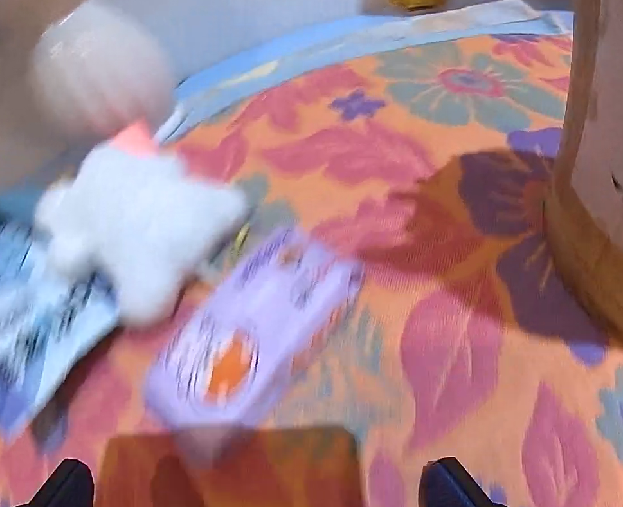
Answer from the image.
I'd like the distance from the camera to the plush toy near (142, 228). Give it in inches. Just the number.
6.0

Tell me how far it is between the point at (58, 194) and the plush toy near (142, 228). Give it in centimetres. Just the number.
5.4

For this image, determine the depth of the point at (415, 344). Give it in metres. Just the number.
0.128

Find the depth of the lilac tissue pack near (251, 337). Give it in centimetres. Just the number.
12.3

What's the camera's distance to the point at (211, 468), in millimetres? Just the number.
117

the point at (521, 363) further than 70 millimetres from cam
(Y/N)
Y

